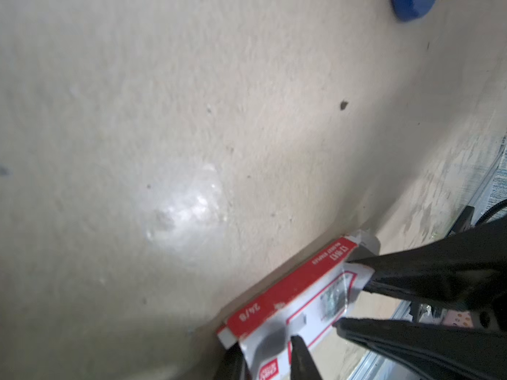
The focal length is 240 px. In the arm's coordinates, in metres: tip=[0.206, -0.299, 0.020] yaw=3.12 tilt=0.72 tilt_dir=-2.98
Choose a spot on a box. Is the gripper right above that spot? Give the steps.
Box: at (291, 287)
Where the gripper would land: (265, 352)
Error right in the picture ≈ 0.017 m
Error up in the picture ≈ 0.018 m
Picture right, in the arm's axes = (cos(yaw), sin(yaw)) = (cos(3.12), sin(3.12)) = (-1.000, 0.022)
Picture up, in the arm's axes = (-sin(yaw), cos(yaw)) = (-0.022, -1.000)
Move = error right · picture right + error up · picture up = 0.017 · (-1.000, 0.022) + 0.018 · (-0.022, -1.000) = (-0.017, -0.018) m
New position = tip + move = (0.206, -0.299) + (-0.017, -0.018) = (0.189, -0.317) m
Distance to move = √((-0.017)² + (-0.018)²) = 0.025 m
Lined up (within 0.02 m)? 0.025 ≥ 0.02, so no
